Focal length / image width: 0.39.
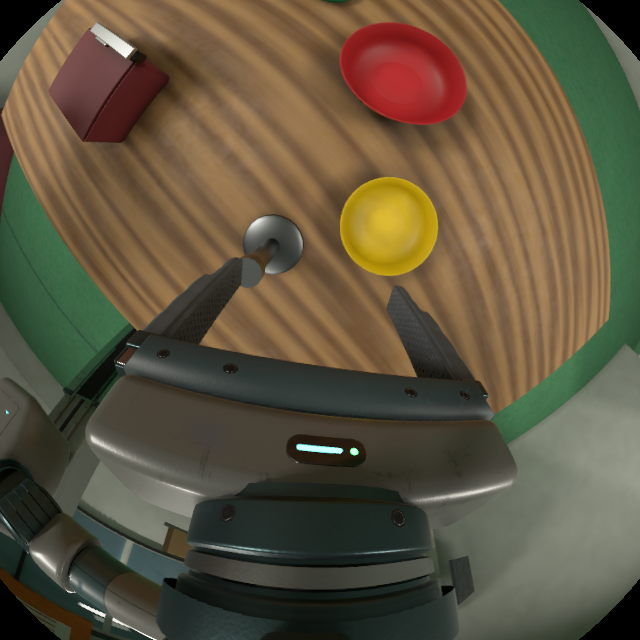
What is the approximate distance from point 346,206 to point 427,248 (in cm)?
12.1

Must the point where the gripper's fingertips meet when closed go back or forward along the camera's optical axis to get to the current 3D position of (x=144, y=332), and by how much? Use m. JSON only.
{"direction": "back", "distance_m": 0.118}

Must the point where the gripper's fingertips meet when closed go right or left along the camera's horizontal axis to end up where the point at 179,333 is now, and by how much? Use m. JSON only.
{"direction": "left", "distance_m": 0.062}

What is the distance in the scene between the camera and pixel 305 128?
0.853 ft

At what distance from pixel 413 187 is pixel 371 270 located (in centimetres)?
12.2

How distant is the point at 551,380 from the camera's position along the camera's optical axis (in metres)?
1.63

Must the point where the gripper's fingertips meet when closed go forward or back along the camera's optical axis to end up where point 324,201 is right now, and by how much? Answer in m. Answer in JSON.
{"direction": "forward", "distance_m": 0.106}

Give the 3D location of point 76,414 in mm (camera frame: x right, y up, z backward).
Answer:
(-668, -259, -409)

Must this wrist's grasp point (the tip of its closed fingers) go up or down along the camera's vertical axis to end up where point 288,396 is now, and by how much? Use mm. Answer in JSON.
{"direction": "down", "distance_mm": 52}

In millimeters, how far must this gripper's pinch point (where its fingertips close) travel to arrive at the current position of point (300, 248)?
153

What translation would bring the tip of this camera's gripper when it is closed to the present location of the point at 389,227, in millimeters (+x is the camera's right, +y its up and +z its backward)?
(99, 98, -113)

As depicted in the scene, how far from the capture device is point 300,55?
19.9 centimetres

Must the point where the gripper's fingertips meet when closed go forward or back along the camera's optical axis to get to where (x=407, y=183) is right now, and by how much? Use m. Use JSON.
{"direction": "forward", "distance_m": 0.050}

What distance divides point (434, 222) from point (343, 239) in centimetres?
12.2

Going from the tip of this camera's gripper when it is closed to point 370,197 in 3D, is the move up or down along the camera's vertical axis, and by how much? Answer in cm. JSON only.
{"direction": "up", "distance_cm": 13.1}

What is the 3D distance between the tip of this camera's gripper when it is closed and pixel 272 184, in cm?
19.2

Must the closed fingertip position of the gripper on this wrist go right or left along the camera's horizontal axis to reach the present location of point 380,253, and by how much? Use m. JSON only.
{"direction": "right", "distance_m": 0.087}

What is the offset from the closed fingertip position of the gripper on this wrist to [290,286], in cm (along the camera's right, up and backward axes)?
(-4.3, 2.1, -17.0)

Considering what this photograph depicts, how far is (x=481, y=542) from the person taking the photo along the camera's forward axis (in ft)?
4.87

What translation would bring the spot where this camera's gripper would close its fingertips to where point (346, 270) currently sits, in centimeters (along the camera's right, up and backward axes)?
(4.1, 4.3, -15.5)
